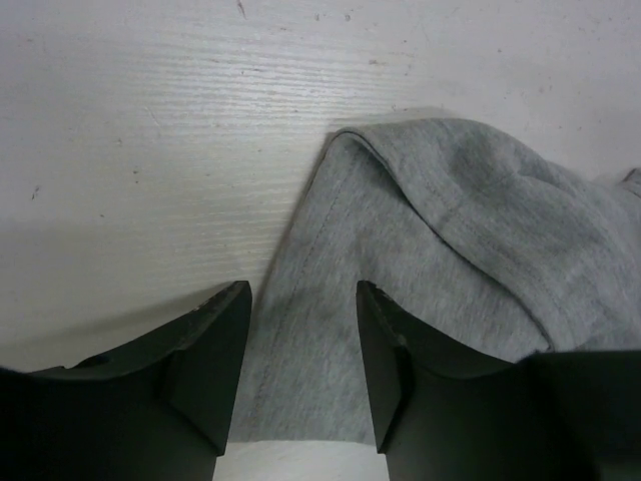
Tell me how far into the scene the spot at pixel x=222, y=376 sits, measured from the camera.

Around 0.11 metres.

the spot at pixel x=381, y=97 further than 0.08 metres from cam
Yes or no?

Yes.

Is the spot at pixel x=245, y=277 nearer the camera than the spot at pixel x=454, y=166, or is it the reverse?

The spot at pixel x=245, y=277.

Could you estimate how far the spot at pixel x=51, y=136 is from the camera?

Around 0.12 metres.

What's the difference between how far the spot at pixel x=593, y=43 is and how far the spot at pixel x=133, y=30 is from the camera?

Around 0.10 metres.

